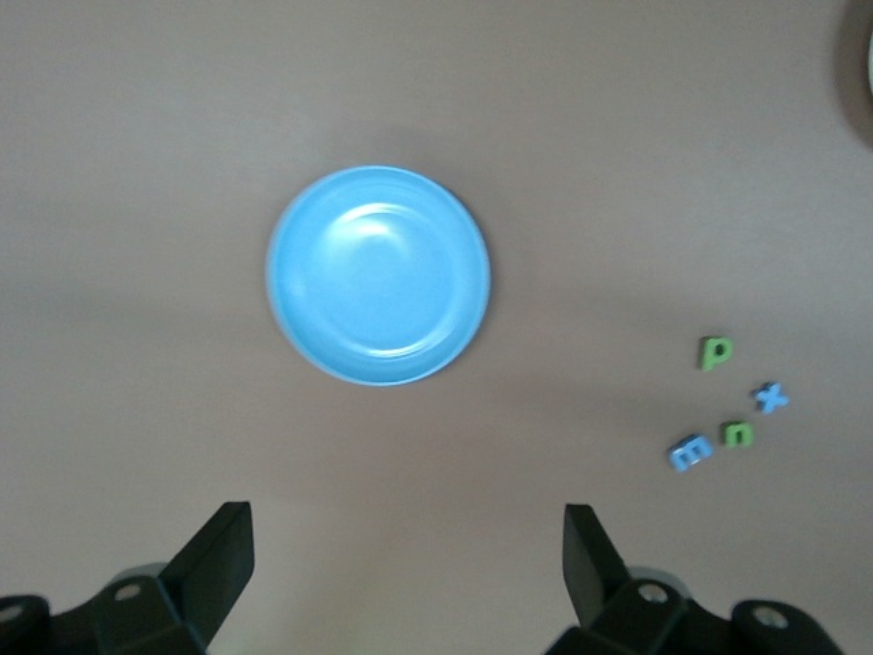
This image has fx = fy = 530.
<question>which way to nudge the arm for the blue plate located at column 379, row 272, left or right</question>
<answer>Left</answer>
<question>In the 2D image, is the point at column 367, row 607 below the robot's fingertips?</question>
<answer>Yes</answer>
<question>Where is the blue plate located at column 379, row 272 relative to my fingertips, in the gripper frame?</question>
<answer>4.7 cm to the left, 9.0 cm up, 34.1 cm forward</answer>
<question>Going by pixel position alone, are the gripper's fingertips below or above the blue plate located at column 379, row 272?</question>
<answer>Below</answer>
